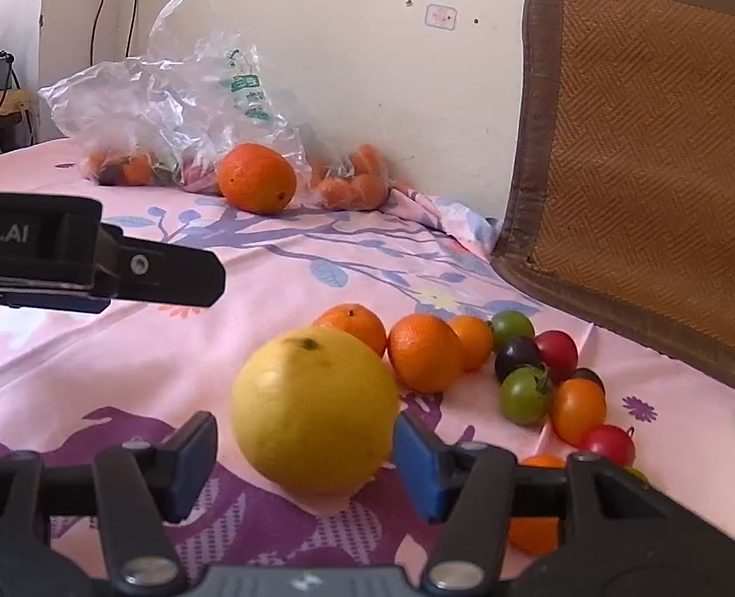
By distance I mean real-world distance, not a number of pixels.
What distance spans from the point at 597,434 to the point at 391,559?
113mm

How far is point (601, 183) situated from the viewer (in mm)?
439

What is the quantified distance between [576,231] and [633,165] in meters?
0.087

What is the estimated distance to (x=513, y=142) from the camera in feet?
1.601

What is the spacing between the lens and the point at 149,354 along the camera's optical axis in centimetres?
24.6

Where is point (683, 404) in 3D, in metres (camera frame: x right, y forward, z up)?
(0.212, 0.293, -0.069)

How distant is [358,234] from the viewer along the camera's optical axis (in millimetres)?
460

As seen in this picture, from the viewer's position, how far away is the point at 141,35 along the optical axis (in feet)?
2.286

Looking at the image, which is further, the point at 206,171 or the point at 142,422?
the point at 206,171

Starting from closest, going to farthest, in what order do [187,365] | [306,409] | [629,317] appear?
[306,409] < [187,365] < [629,317]

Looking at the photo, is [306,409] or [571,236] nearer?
[306,409]

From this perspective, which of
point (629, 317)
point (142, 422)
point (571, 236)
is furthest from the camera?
point (571, 236)

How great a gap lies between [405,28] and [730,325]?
43.6 cm

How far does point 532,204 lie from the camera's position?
48.6cm

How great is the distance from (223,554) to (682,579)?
149 mm

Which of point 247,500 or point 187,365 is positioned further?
point 187,365

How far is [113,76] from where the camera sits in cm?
48.0

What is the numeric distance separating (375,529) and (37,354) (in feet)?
0.610

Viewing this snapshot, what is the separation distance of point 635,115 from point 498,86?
0.460ft

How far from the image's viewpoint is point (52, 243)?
0.345 ft

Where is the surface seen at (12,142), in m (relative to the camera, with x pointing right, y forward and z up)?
(-0.569, 0.673, 0.260)

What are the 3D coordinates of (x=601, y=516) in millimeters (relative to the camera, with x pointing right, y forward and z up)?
(36, 68, -32)

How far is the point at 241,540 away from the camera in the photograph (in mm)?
164
